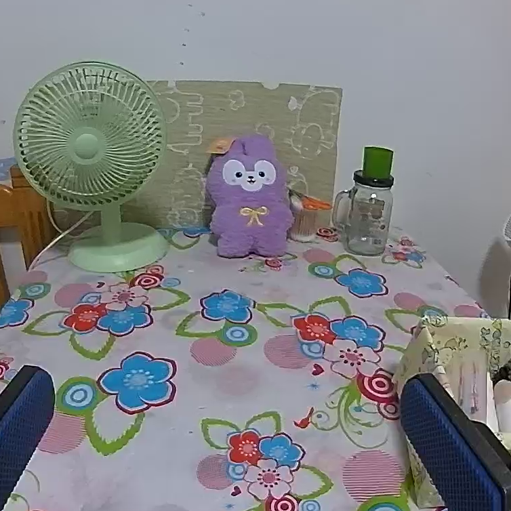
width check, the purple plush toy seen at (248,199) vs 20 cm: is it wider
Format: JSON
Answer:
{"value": false}
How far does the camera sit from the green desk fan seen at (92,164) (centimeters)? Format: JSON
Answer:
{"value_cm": 53.6}
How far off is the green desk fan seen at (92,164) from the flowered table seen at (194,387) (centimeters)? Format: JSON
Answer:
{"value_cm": 32.0}
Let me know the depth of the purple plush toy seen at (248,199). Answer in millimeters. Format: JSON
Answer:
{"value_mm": 691}
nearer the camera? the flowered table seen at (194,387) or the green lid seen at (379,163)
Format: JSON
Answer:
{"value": "flowered table"}
